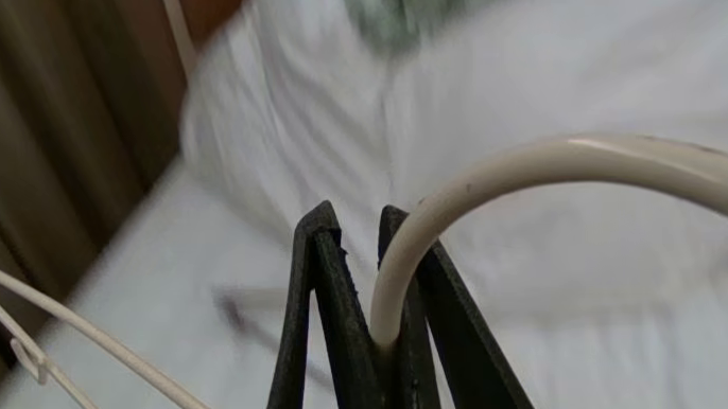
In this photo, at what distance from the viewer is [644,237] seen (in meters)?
0.775

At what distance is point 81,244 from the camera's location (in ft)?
5.872

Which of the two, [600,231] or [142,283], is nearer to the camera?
[600,231]

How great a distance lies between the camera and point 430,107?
825mm

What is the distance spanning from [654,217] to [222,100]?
0.665 meters

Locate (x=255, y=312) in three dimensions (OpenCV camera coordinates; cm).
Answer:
(-15.1, 14.8, 92.2)

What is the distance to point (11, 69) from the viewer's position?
1.641 meters

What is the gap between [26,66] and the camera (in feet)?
5.387

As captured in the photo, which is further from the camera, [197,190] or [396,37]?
[197,190]

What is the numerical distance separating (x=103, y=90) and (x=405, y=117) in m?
1.303

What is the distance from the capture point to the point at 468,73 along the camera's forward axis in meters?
0.803

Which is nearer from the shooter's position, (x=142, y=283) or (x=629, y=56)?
(x=629, y=56)

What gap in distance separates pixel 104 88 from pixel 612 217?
60.32 inches

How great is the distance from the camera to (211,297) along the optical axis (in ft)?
3.195

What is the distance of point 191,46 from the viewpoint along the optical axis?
1405 millimetres

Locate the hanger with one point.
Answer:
(590, 161)

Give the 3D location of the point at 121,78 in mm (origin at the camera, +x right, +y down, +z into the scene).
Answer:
(-690, -356, 1912)

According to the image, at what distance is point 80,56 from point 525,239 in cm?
143.2
